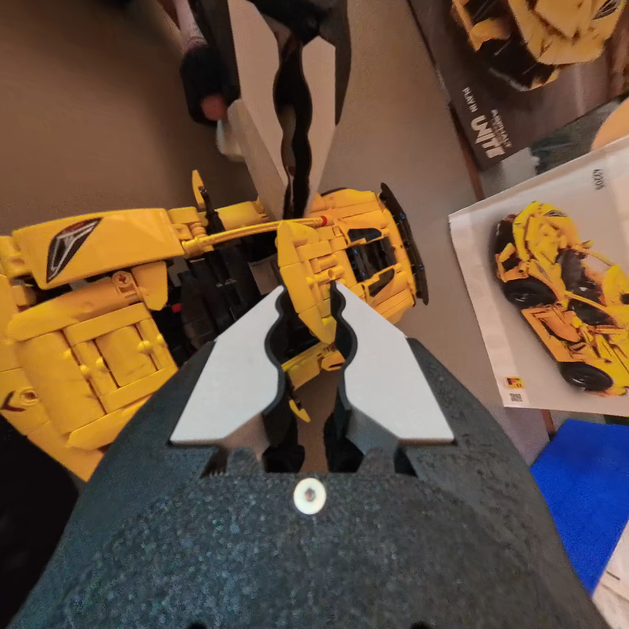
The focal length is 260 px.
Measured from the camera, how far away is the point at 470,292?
13.49 inches

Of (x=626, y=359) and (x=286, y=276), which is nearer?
(x=286, y=276)

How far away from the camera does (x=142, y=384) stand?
4.65 inches

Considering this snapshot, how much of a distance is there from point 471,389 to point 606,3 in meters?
0.389

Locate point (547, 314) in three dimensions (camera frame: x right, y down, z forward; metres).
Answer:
(0.261, 0.001, 0.295)

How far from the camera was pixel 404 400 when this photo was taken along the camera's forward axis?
7.2 cm

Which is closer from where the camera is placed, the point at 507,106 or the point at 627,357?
the point at 627,357

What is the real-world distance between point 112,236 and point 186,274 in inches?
1.46

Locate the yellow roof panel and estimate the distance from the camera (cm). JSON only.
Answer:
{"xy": [306, 272], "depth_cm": 14.4}

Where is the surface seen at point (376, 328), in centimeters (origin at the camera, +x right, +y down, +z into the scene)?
(2.4, 0.5, 10.0)

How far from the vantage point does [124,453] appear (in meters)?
0.060

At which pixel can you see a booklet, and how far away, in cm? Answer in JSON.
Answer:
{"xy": [544, 272], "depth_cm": 28.2}

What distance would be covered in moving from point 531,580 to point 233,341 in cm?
8.7

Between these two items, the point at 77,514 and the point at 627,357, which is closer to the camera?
the point at 77,514

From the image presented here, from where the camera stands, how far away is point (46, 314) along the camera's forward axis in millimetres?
106

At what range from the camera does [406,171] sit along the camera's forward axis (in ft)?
1.026

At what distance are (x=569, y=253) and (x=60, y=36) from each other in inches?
17.84

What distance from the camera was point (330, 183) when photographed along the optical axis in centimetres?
26.6

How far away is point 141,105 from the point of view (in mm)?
198
